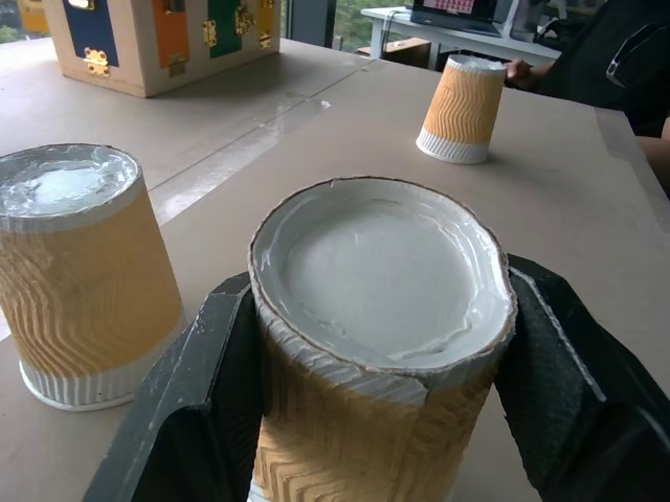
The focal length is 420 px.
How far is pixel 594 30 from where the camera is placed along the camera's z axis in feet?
3.038

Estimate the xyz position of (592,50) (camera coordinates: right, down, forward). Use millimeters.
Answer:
(570, -457, 899)

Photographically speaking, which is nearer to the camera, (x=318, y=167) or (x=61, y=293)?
(x=61, y=293)

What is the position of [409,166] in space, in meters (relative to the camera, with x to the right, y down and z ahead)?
(0.069, -0.083, 0.384)

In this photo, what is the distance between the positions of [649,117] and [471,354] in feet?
3.281

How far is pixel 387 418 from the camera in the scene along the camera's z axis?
69mm

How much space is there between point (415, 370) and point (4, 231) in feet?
0.431

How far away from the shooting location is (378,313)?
7.8 centimetres

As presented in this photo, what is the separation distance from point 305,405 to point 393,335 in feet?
0.067

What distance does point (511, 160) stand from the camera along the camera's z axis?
41.7cm

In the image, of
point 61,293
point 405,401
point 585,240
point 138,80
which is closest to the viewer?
point 405,401

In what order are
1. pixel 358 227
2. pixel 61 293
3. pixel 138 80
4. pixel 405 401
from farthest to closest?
pixel 138 80 → pixel 61 293 → pixel 358 227 → pixel 405 401

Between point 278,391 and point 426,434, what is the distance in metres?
0.028

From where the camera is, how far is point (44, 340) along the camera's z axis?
0.148 metres

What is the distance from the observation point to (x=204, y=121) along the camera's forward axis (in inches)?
16.55

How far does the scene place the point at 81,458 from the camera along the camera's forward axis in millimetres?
155

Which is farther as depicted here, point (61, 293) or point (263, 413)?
point (61, 293)

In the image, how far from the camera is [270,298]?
7.5cm

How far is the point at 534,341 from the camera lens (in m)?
0.073

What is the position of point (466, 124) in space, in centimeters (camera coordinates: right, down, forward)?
(12.0, -12.0, 37.5)

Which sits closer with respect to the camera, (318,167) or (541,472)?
(541,472)

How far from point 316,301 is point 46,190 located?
117 millimetres

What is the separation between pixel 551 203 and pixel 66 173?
1.149 ft
